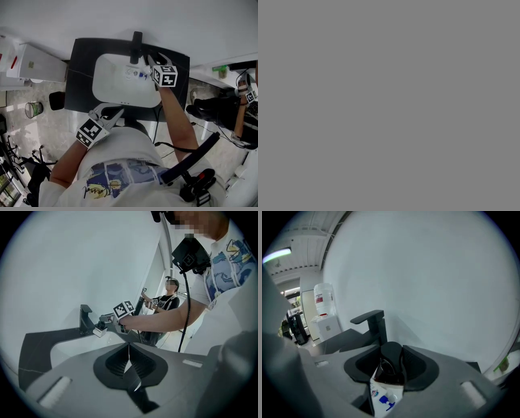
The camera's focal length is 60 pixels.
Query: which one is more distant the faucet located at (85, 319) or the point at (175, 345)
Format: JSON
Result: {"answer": "point at (175, 345)"}
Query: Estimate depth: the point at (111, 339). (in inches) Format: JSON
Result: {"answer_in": 18.1}
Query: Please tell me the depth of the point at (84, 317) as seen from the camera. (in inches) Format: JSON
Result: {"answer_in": 11.8}
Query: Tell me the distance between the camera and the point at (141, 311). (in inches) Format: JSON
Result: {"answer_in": 69.8}
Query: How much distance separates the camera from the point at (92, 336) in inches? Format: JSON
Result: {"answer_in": 14.3}
